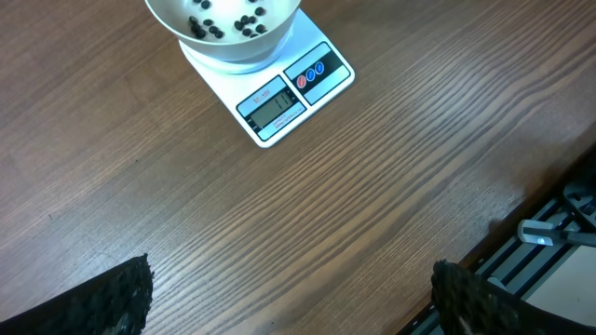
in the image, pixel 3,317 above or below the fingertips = below
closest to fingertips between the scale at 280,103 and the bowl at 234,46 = bowl
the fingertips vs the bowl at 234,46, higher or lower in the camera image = lower
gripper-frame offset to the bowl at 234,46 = 6.2 cm left; 5.0 cm up; 23.8 cm forward
